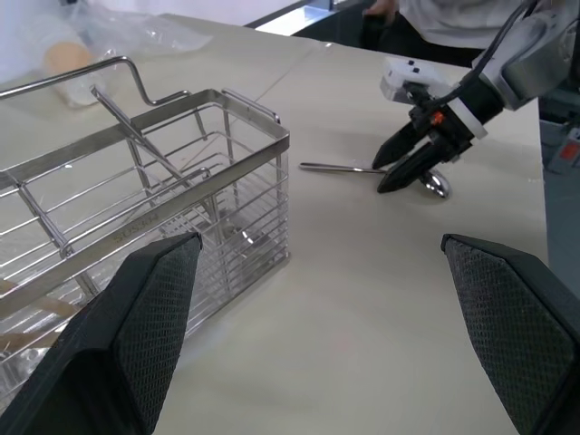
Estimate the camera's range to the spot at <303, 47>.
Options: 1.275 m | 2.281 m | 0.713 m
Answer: 0.713 m
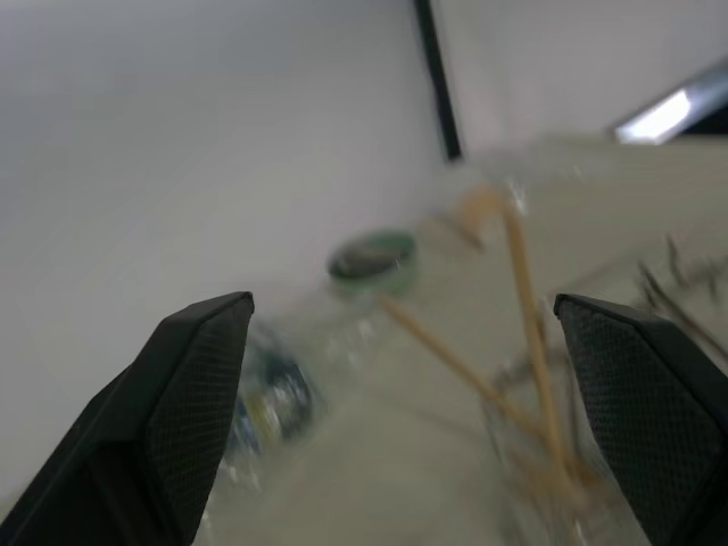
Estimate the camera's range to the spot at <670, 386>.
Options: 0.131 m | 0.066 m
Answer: 0.066 m
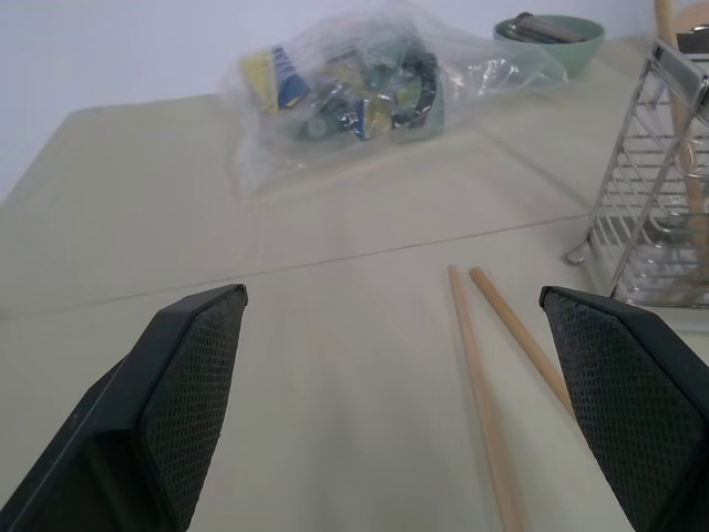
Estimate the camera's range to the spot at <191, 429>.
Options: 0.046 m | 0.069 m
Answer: 0.069 m
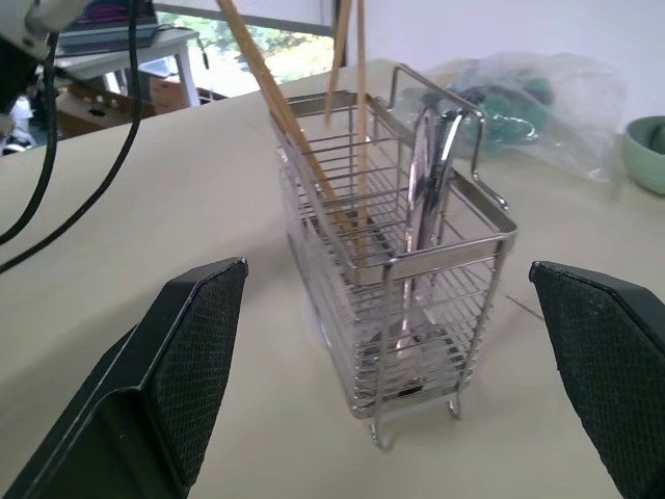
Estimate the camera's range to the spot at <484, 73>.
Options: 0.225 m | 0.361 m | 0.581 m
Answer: 0.581 m
